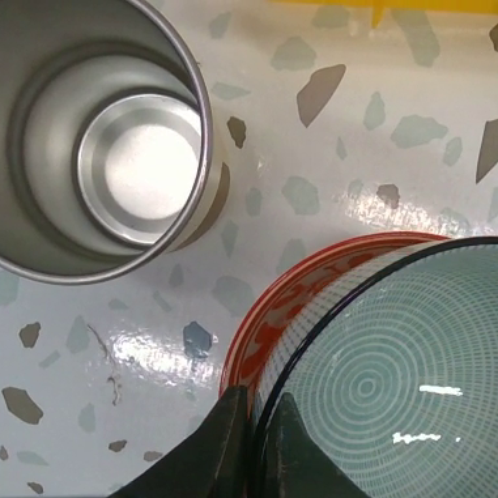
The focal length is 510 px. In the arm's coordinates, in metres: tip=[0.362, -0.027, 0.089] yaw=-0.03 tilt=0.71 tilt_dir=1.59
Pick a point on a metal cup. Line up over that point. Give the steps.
Metal cup: pixel (69, 156)
Where the gripper would land: (273, 351)
Gap right in the image ≈ -0.083 m
Gap up in the image ≈ 0.082 m
Image right, in the arm's axes = (cos(yaw), sin(yaw)) = (cos(-0.03), sin(-0.03)) = (1.000, -0.030)
Image up, in the arm's axes = (-sin(yaw), cos(yaw)) = (0.030, 1.000)
Move = gap right * image right + gap up * image up = -0.083 * (1.000, -0.030) + 0.082 * (0.030, 1.000) = (-0.081, 0.084) m
Target = tip + move = (0.362, -0.027) + (-0.081, 0.084) = (0.281, 0.057) m
Distance to move = sqrt((-0.081)^2 + 0.084^2) = 0.117 m
Lined up already (within 0.02 m)? 0.117 >= 0.02, so no
